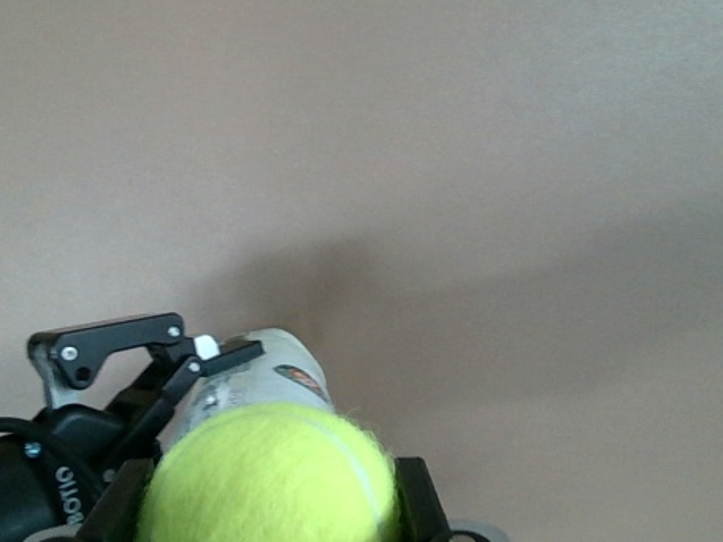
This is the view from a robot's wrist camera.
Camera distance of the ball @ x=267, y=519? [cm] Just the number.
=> 11.9
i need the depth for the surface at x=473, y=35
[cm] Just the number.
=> 35.7
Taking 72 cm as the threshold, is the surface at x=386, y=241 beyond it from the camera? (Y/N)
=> N.
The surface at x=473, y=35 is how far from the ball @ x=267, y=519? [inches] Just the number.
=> 12.3
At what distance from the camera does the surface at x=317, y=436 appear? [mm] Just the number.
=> 133
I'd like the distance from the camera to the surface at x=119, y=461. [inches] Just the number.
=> 9.3
